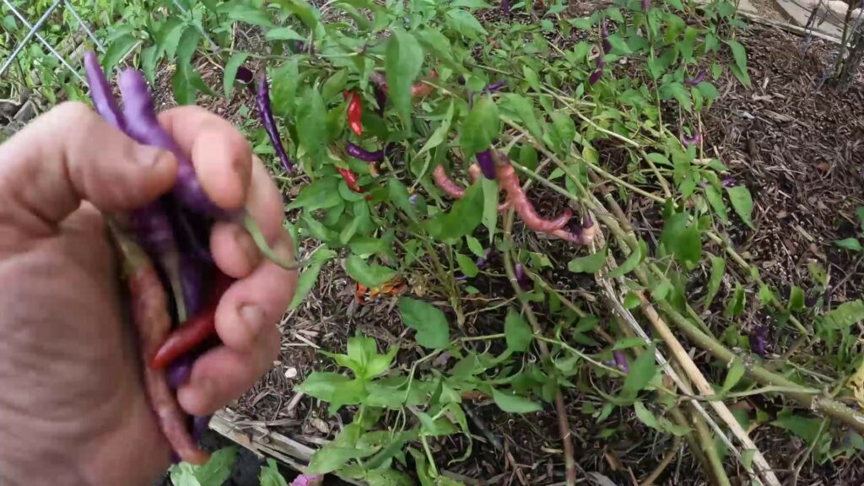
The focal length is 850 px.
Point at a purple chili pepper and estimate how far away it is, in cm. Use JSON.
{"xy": [271, 122], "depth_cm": 81.3}
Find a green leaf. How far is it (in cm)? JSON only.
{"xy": [402, 70], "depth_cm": 59.5}
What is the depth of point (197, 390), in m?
0.62
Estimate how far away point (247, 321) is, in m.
0.60
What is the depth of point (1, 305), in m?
0.58
